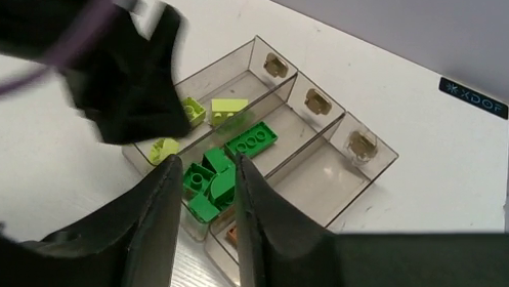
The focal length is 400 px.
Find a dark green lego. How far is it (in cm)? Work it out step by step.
Position in the image: (259, 136)
Endpoints: (245, 131), (259, 153)
Apparent size = √((259 − 245)² + (153 − 131)²) = 26 px
True size ≈ 3.4 cm
Distance from the camera = focal length × true size / apparent size = 400 × 3.4 / 26 = 52.3 cm
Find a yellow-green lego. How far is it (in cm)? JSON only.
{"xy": [159, 149], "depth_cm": 47.0}
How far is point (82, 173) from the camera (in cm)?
46.7
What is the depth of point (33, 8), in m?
0.231
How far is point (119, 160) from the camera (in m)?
0.483
